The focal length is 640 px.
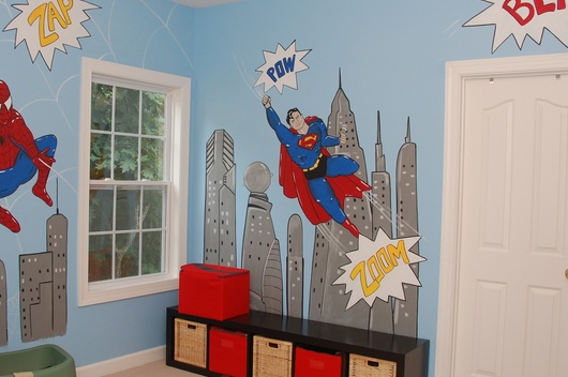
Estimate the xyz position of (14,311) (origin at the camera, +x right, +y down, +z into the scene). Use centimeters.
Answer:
(-157, 72, 368)

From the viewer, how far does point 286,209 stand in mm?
4382

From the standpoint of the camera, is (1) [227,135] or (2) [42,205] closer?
(2) [42,205]

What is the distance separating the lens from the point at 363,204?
406cm

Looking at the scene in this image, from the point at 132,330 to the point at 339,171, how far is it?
1.78 meters

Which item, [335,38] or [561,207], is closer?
[561,207]

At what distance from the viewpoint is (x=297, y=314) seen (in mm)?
4322

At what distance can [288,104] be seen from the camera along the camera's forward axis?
14.4 feet

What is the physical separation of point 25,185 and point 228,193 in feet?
4.83

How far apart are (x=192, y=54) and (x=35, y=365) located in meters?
2.50

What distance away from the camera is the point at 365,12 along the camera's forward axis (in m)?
4.06

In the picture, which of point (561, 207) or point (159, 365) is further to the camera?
point (159, 365)

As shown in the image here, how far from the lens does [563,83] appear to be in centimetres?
350

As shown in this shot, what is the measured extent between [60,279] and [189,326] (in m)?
0.93

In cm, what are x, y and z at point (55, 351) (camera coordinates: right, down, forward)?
(-125, 89, 345)

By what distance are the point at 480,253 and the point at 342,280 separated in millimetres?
868

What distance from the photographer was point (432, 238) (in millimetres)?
3825

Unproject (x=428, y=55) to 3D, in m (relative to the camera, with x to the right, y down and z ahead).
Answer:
(0.85, -0.78, 3.85)

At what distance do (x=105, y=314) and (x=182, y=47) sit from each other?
2.00m

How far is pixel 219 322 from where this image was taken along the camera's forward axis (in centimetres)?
419

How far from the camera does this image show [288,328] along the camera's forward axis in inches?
158
